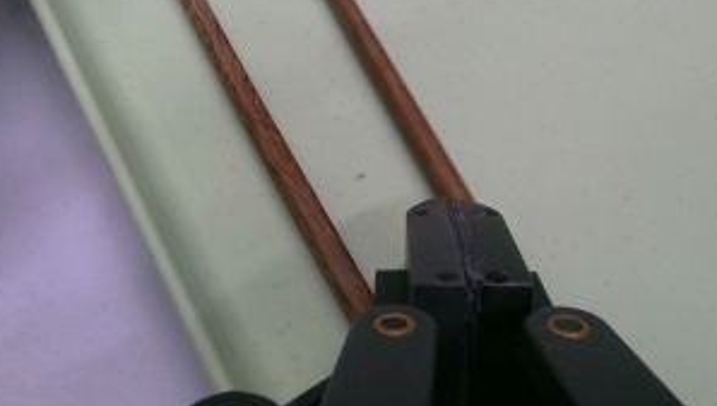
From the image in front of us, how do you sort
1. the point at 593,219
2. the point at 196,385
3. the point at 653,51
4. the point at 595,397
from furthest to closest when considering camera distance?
the point at 653,51 > the point at 593,219 > the point at 196,385 > the point at 595,397

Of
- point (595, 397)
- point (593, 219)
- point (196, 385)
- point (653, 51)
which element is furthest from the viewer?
point (653, 51)

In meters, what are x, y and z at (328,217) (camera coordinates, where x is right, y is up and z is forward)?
(-0.006, -0.003, 0.117)

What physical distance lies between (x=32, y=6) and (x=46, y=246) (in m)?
0.064

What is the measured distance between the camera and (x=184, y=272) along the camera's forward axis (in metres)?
0.111

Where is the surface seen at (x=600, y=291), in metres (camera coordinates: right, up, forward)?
(0.056, -0.020, 0.115)

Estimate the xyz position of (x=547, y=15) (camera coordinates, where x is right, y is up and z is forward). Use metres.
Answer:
(0.054, 0.054, 0.149)

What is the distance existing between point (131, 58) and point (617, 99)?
0.125 metres

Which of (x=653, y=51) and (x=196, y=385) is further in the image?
(x=653, y=51)

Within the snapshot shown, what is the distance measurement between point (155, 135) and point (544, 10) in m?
0.111

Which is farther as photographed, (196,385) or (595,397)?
(196,385)

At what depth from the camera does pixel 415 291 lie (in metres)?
0.076

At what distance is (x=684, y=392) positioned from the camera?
0.351ft

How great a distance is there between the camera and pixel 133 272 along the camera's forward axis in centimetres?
11.1

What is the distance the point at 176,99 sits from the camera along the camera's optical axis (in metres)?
0.128

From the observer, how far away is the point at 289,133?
12.6 centimetres

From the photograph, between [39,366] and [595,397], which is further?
[39,366]

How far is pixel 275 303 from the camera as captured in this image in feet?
0.356

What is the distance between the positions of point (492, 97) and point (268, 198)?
0.207 feet

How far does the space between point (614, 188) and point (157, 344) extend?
11.1 cm

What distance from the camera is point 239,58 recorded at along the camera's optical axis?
5.29 inches

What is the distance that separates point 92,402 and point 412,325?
6.8cm

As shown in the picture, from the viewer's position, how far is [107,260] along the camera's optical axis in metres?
0.112
